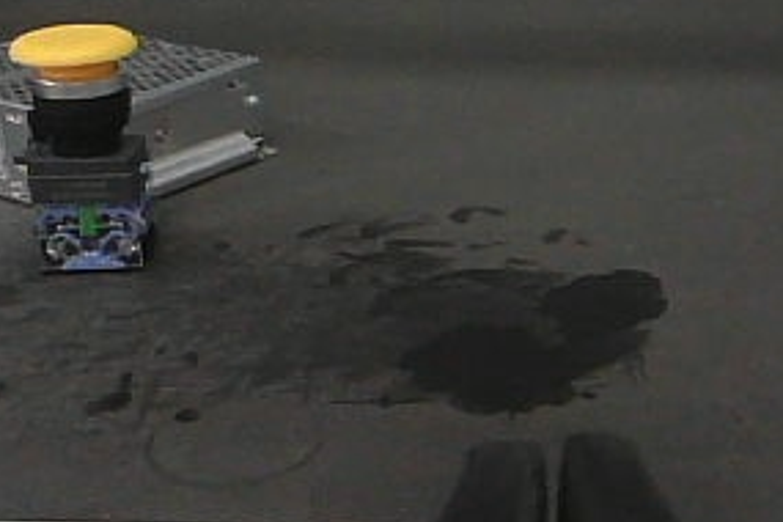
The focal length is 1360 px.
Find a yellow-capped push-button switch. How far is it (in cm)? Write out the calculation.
Location: (70, 53)
Edge pixels: (9, 52), (130, 52)
Apparent size = 130 - 9 = 121 px
Actual size ≈ 3.6 cm
Distance from the camera = focal length · actual size / apparent size = 1360 · 3.6 / 121 = 40.5 cm
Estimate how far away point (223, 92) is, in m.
0.54
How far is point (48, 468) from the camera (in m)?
0.34
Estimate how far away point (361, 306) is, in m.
0.43
